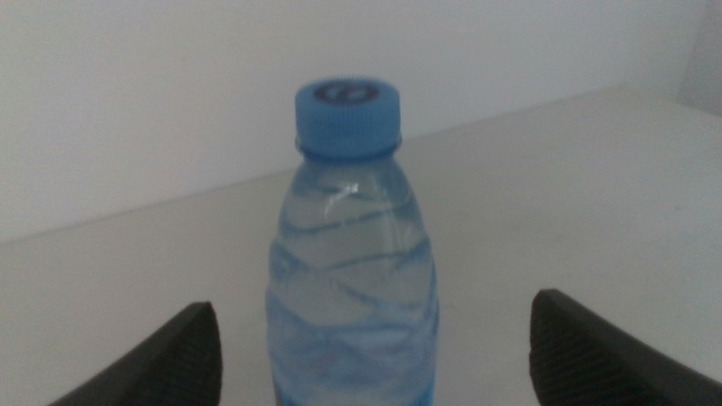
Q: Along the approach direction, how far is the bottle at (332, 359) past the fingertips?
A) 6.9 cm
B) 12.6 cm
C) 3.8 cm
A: B
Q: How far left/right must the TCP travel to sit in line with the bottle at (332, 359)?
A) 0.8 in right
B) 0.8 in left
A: B
